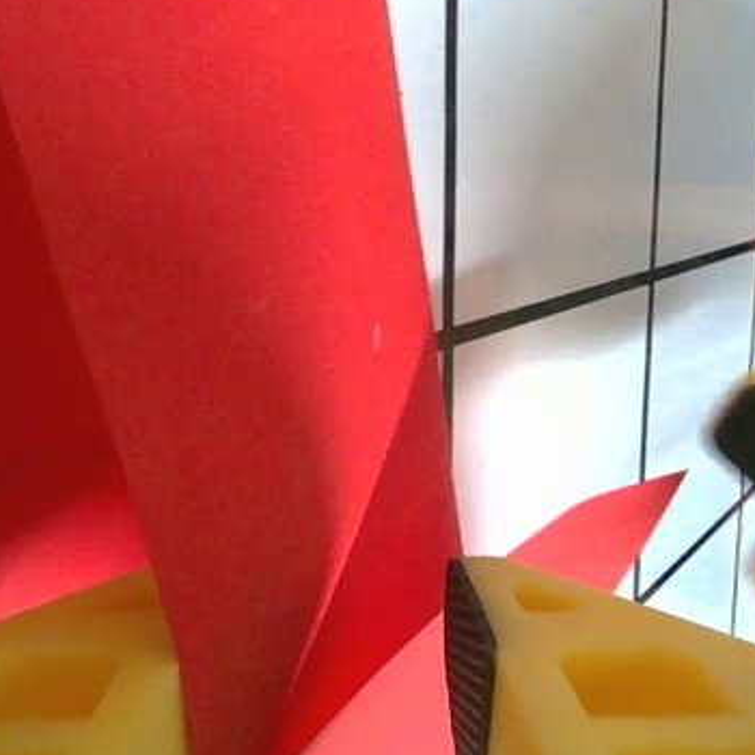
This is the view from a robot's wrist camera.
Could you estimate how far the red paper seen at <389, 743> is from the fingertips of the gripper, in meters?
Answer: roughly 0.07 meters
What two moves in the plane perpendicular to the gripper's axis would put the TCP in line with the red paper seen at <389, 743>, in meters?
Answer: 0.01 meters to the right; 0.07 meters down
